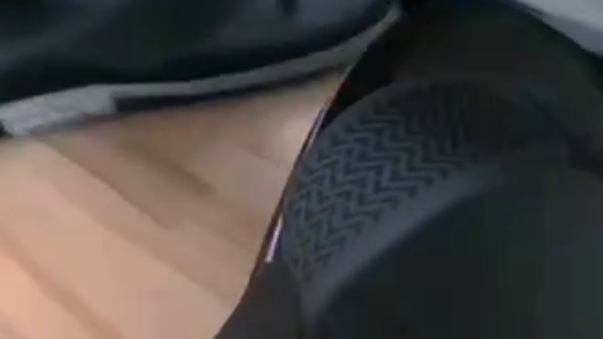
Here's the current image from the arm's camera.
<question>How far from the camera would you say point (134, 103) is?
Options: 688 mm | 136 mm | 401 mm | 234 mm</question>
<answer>234 mm</answer>
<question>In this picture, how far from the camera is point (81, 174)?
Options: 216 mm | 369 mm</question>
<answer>216 mm</answer>
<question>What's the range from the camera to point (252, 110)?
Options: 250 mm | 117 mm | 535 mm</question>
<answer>250 mm</answer>
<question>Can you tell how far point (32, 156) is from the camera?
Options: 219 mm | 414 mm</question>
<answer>219 mm</answer>
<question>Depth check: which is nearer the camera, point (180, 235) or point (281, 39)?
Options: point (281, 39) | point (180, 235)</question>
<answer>point (180, 235)</answer>
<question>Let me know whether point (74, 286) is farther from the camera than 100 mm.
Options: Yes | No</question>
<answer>Yes</answer>
